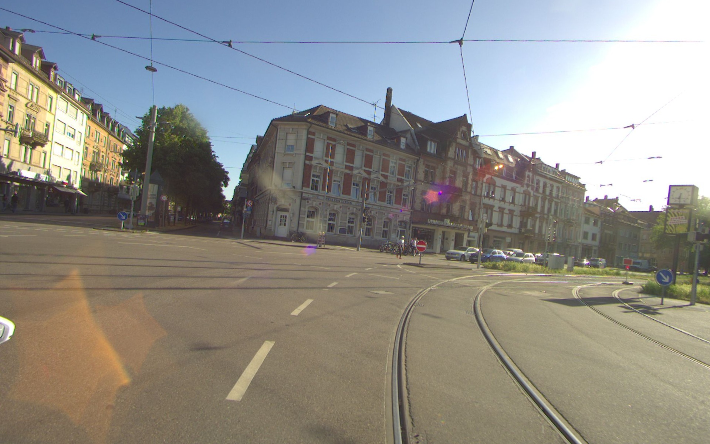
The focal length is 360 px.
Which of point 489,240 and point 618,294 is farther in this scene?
point 489,240

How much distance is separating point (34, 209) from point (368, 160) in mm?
40797

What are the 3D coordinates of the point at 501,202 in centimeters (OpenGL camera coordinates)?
(2224, 441, -5593)

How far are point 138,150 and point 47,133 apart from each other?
63.6 feet

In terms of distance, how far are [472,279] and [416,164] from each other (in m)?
30.5

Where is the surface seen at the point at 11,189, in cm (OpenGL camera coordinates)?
(-3693, 442, -3908)

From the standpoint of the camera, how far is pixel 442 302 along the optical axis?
8929 millimetres

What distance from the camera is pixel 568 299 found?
12459 millimetres

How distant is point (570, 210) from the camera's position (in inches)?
2761

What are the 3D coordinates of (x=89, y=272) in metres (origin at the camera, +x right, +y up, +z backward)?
(-5.59, -0.82, -7.63)

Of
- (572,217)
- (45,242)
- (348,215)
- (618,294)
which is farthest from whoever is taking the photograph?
(572,217)

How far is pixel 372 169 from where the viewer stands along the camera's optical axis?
40.5 m

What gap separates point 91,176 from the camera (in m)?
61.9

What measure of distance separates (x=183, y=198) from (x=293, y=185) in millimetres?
24747

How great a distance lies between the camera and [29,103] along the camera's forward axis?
40.8 meters

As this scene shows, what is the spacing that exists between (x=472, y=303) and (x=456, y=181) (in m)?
41.3

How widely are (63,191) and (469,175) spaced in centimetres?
5489

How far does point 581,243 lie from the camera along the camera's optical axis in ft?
241

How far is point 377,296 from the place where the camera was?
8662mm

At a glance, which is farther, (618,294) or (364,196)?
(364,196)

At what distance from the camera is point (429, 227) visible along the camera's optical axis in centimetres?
4664

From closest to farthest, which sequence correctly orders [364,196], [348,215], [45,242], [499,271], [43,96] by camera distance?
[45,242] → [499,271] → [364,196] → [348,215] → [43,96]

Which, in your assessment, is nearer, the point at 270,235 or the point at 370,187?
the point at 270,235
